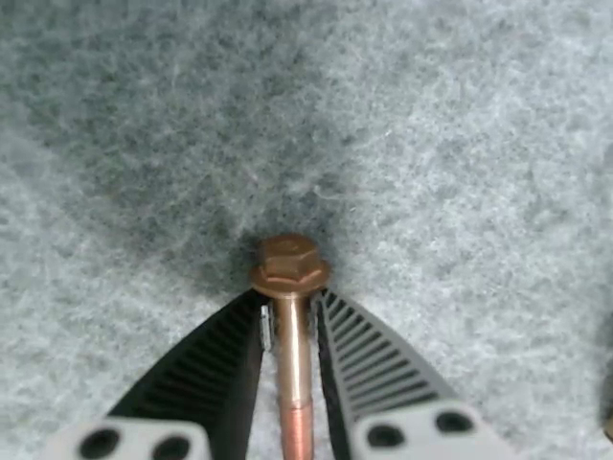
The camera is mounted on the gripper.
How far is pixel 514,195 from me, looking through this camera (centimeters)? About 11.8 cm
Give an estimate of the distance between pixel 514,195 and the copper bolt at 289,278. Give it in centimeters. About 6.6 cm
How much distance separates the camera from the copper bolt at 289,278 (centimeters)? About 10.7 cm
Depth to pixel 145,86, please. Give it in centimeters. About 10.2 cm
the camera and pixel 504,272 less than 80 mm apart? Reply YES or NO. NO
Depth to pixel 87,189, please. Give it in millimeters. About 107 mm
